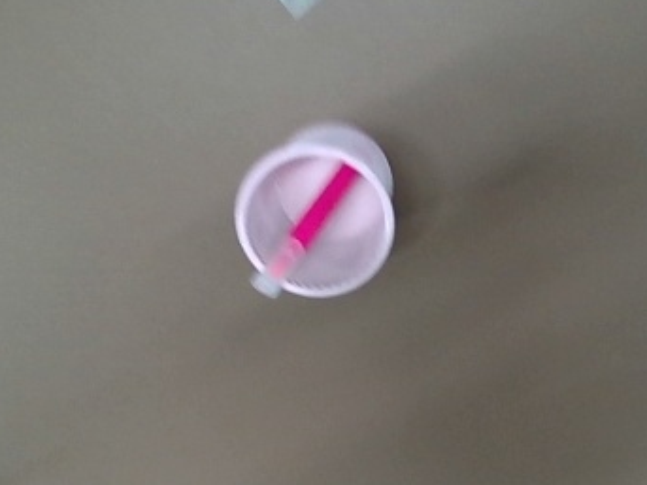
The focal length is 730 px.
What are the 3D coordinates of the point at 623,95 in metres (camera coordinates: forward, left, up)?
(0.464, -0.194, 0.095)

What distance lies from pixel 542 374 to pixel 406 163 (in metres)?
0.189

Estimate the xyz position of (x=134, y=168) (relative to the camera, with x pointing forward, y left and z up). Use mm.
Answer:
(518, 131, 51)

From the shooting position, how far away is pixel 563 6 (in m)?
0.452

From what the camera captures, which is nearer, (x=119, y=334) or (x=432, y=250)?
(x=432, y=250)

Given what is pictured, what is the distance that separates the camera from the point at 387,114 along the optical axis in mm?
486

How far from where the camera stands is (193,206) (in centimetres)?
52.2

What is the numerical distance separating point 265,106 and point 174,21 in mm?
79

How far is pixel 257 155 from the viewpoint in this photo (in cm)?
50.5

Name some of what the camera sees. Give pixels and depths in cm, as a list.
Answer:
- pink cup (376, 253): 44.8 cm
- pink marker (319, 212): 45.4 cm

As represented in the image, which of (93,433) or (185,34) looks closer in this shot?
(185,34)

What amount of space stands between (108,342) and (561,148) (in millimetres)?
361

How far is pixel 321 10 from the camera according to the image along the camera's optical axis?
469 mm

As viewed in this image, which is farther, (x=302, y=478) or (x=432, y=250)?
(x=302, y=478)

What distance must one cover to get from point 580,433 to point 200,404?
0.294 m

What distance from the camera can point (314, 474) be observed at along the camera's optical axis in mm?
585

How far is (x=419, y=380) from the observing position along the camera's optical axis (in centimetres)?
54.7

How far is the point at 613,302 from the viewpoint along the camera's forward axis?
510 millimetres
